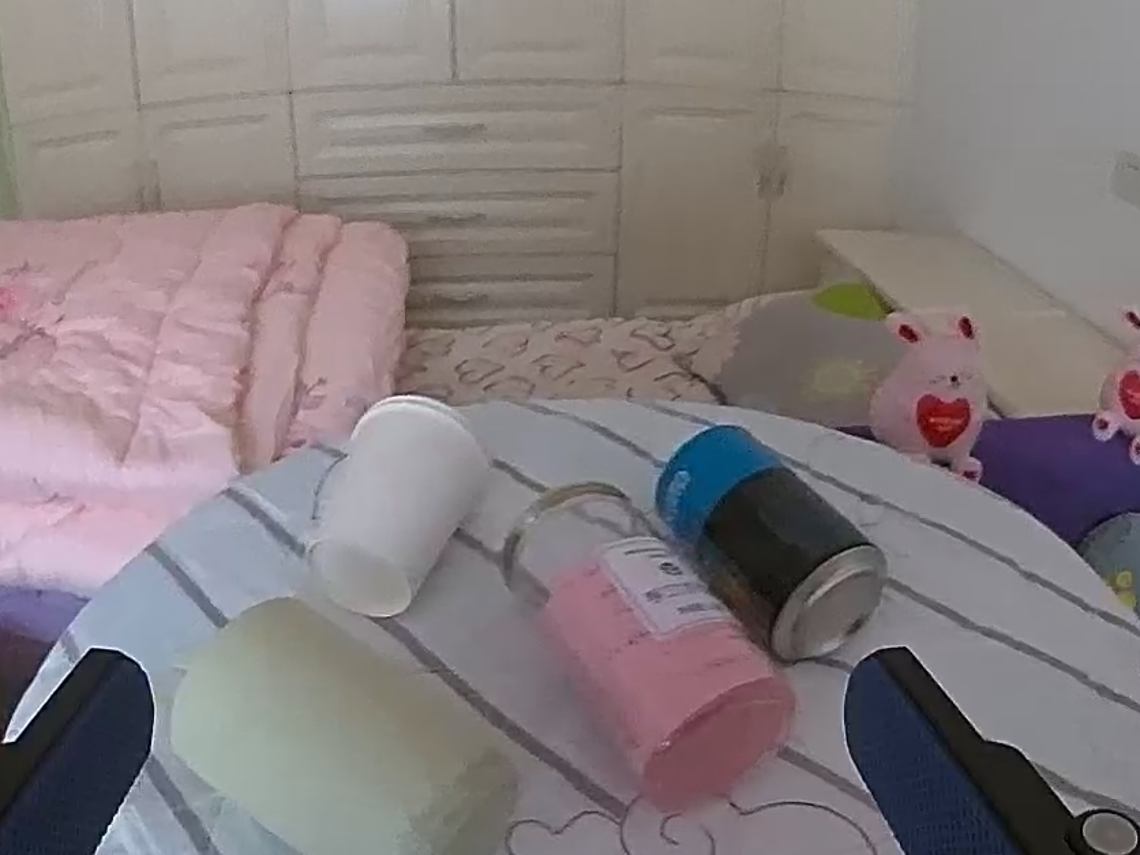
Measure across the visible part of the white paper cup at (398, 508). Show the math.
True size ≈ 6.5 cm
Opposite edges: (335, 467), (448, 541)
Size in pixels = √((448 - 335)² + (541 - 467)²) = 135 px
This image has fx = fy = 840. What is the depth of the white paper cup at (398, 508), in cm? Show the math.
Depth = focal length × true size / size in pixels = 840 × 6.5 / 135 = 40.4 cm
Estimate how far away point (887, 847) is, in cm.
26.4
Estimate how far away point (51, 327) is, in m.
1.11
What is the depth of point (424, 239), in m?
2.11
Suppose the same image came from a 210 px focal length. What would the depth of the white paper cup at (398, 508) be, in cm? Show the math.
Depth = focal length × true size / size in pixels = 210 × 6.5 / 135 = 10.1 cm
